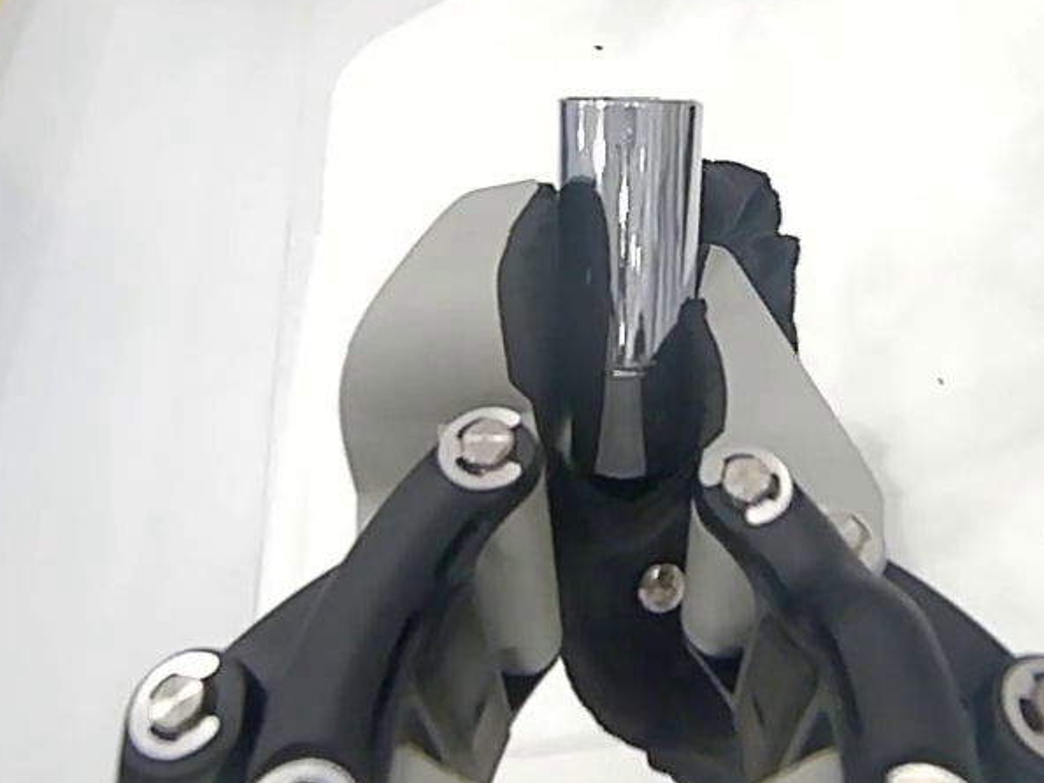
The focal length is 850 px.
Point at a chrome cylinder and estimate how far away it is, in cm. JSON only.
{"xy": [625, 150], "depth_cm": 10.7}
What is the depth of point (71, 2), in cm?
284.8
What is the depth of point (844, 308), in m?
0.402
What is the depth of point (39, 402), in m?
1.816
